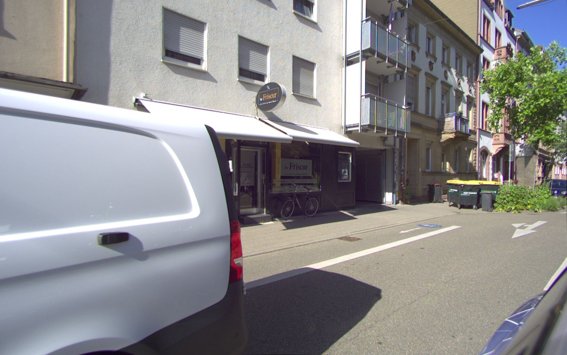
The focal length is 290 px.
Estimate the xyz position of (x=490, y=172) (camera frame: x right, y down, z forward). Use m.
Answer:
(18.07, -0.12, 25.18)

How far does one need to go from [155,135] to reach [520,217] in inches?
536

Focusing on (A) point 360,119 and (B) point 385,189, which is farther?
(B) point 385,189

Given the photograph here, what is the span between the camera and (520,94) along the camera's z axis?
14631mm

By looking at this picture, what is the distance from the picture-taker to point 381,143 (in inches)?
552

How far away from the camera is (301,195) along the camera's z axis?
34.5 feet

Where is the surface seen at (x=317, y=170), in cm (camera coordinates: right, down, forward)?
(146, -12, 1137)

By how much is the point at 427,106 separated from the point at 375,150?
18.3ft

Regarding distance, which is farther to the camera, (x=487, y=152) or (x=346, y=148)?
(x=487, y=152)

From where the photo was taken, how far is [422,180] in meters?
16.6

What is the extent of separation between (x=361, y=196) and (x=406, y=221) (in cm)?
606

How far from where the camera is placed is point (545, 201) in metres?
14.1

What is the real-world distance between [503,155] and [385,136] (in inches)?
823

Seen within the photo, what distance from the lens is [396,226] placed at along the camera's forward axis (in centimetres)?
927

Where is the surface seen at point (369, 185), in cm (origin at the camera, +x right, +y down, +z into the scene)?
(484, 61, 1580)

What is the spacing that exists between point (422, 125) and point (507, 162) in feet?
72.7

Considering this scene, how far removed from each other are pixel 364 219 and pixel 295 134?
4108 mm

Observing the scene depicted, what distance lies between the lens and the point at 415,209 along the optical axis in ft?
43.0

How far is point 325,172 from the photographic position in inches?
450

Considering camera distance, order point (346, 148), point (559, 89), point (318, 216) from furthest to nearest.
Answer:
point (559, 89)
point (346, 148)
point (318, 216)

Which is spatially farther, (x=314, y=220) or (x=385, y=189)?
(x=385, y=189)

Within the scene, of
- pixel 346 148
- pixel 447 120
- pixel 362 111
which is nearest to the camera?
pixel 362 111

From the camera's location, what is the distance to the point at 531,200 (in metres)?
13.7
